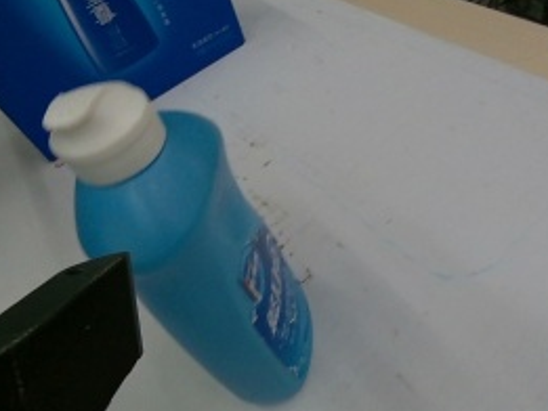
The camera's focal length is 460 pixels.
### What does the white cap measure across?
A grasp on the white cap requires a jaw opening of about 3.3 cm.

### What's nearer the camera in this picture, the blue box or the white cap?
Comparing the blue box and the white cap, the smaller distance from the camera belongs to the white cap.

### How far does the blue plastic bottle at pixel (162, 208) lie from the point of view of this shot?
Seen from the camera, the blue plastic bottle at pixel (162, 208) lies at a depth of 15.3 cm.

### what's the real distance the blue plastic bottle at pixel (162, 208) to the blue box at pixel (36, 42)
The straight-line distance between the blue plastic bottle at pixel (162, 208) and the blue box at pixel (36, 42) is 35.2 cm.

